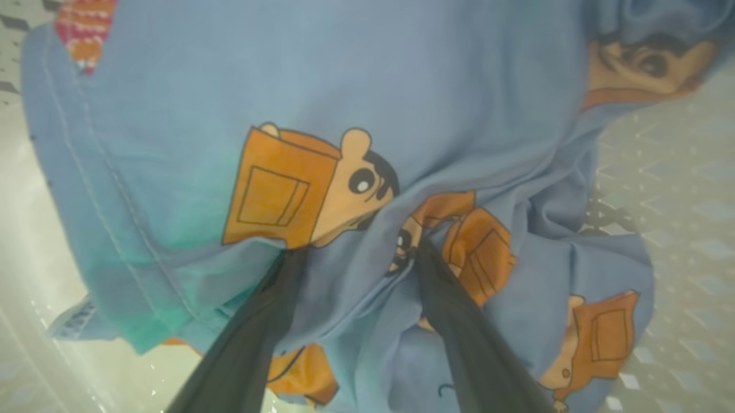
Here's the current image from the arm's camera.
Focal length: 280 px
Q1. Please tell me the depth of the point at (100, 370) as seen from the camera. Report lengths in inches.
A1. Approx. 4.9 inches

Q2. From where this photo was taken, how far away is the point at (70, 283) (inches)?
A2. Approx. 4.7 inches

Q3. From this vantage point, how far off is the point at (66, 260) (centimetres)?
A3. Approx. 11.6 centimetres

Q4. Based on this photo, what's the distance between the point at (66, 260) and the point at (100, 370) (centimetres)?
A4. Approx. 5.5 centimetres

